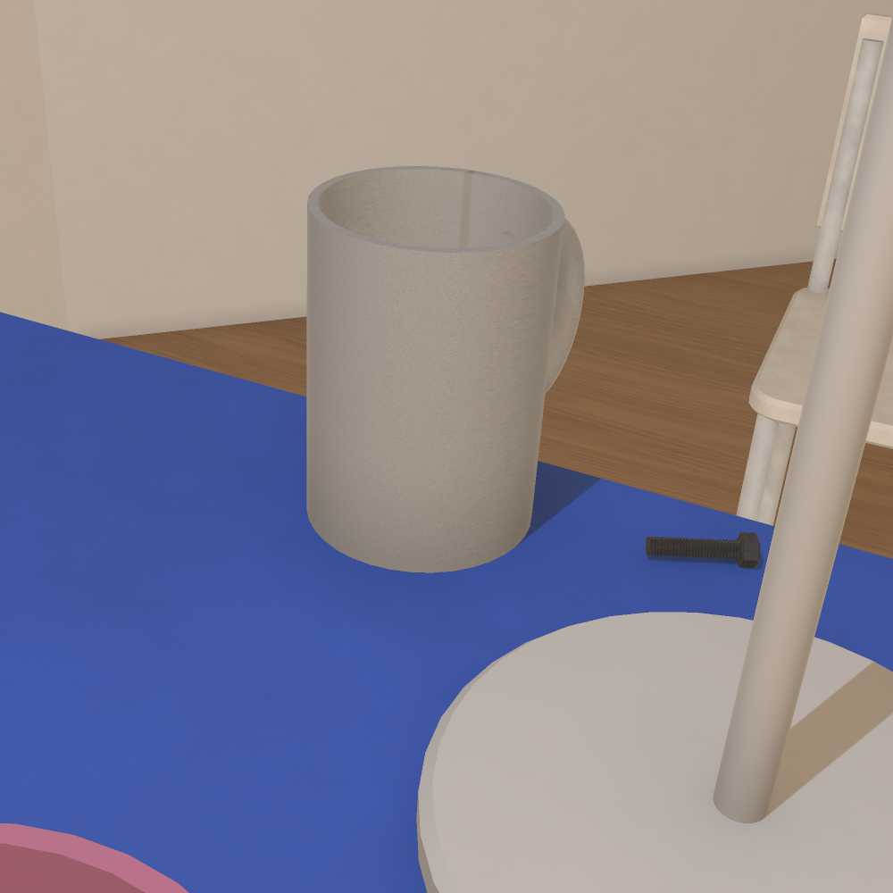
Is the bolt @ [709, 548] less than 1.8 feet out from the lens? Write 1 for yes and 0 for no. 1
Find the real distance, not the image one, between the bolt @ [709, 548] and the mug @ [432, 360]. roughly 0.4 feet
Can you see whether the mug @ [432, 360] or the point at [576, 813] is farther from the camera? the mug @ [432, 360]
If you stretched a string from the point at [813, 308] straight to the point at [659, 309], how long would it be? roughly 3.8 feet
Depth of the point at [822, 471] from the viewer? roughly 0.7 feet
Tell me the distance from the viewpoint to the point at [266, 156]. roughly 8.3 feet
